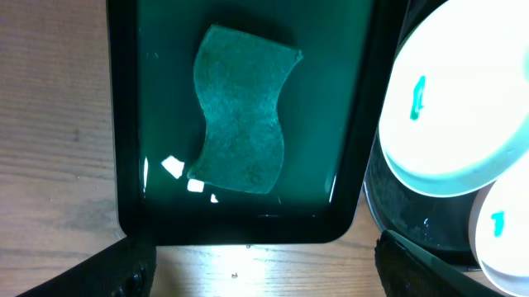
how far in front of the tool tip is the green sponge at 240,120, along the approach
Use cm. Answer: Estimated 11.3 cm.
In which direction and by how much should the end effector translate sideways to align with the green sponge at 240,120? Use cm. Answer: My estimate is 1.8 cm to the left.
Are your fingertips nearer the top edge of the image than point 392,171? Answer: No.
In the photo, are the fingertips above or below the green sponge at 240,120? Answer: In the photo, the fingertips are below the green sponge at 240,120.
